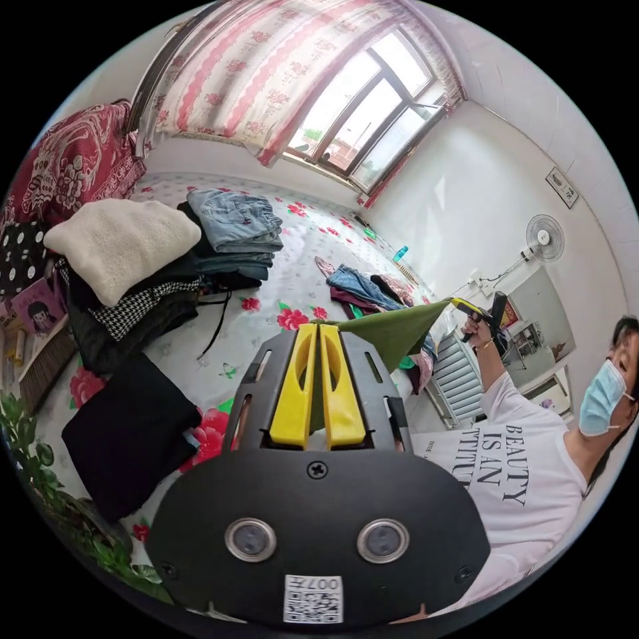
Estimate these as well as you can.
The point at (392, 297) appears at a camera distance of 1.116 meters.
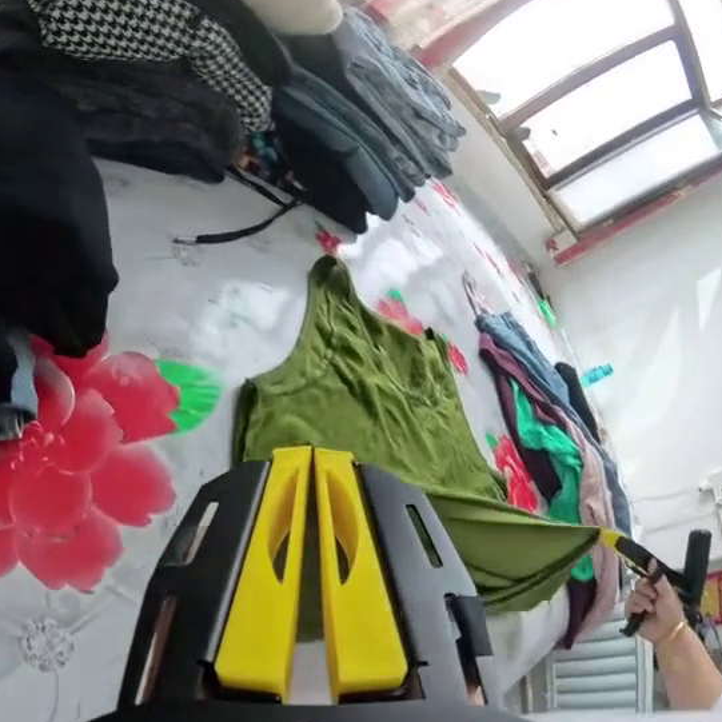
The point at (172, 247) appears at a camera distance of 0.350 meters.
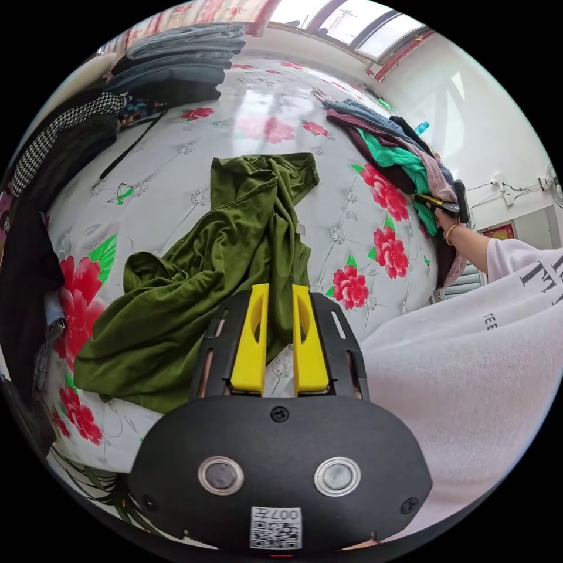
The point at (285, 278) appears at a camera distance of 0.208 meters.
